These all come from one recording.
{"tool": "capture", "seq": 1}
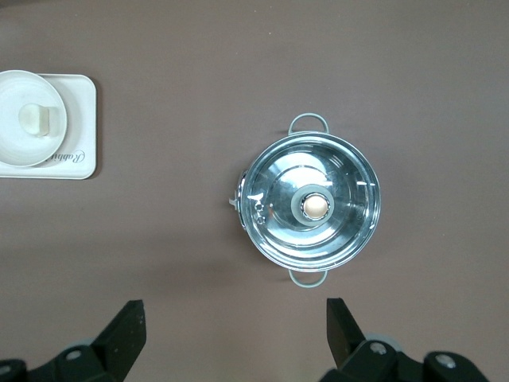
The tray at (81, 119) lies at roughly sixty-six centimetres from the camera.
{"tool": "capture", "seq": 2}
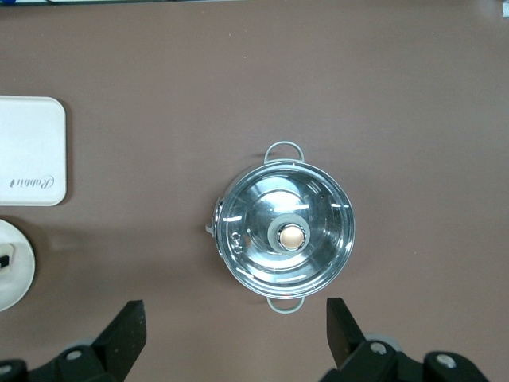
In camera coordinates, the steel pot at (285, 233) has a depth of forty-nine centimetres.
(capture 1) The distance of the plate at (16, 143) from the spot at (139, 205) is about thirty centimetres.
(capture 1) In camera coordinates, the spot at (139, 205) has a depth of sixty-seven centimetres.
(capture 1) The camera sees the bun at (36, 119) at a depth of sixty-two centimetres.
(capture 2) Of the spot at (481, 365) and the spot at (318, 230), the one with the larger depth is the spot at (481, 365).
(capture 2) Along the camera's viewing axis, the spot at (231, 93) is sixty-four centimetres out.
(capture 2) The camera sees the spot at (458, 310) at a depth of seventy centimetres.
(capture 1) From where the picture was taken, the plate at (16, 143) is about sixty-six centimetres away.
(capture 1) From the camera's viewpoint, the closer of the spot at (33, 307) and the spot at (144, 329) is the spot at (144, 329).
